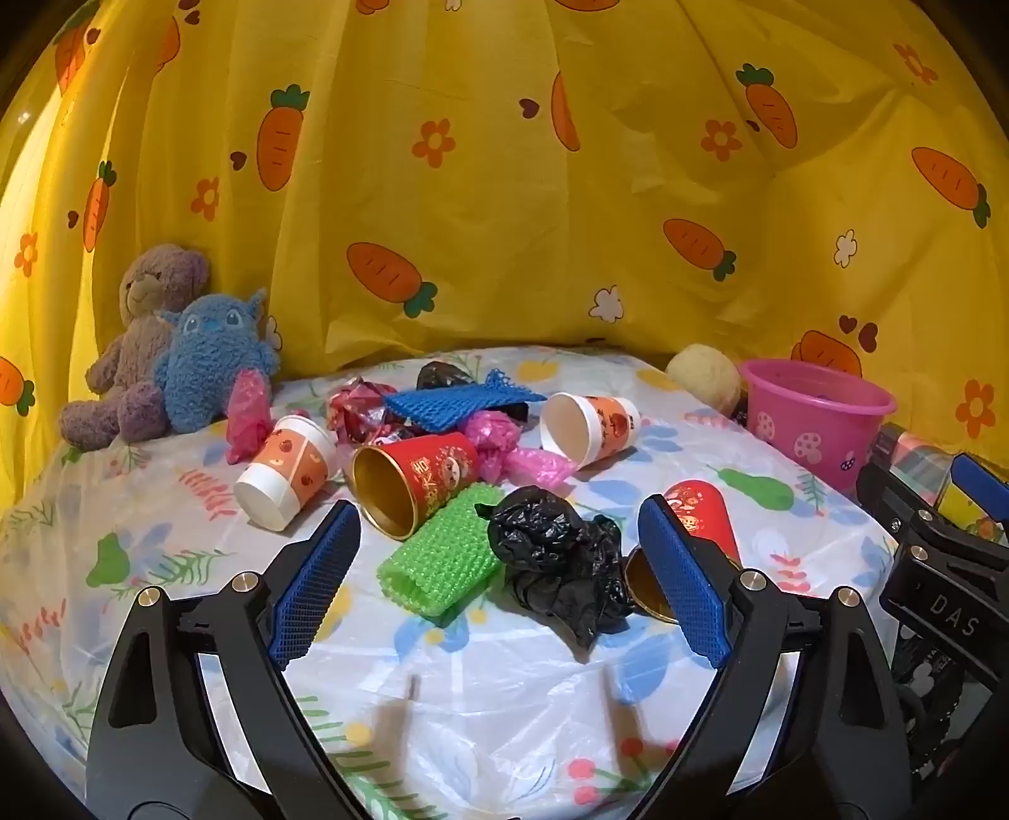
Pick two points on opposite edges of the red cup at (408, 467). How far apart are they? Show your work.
Actual size ≈ 5.8 cm
Edge pixels: (387, 443), (441, 506)
Size in pixels = √((441 − 387)² + (506 − 443)²) = 83 px
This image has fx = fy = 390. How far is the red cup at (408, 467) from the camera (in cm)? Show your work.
Depth = focal length × actual size ÷ size in pixels = 390 × 5.8 ÷ 83 = 27.3 cm
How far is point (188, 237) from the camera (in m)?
0.481
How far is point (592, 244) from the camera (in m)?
0.525
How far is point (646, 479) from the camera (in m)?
0.334
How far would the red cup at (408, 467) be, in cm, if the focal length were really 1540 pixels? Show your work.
Depth = focal length × actual size ÷ size in pixels = 1540 × 5.8 ÷ 83 = 107.6 cm
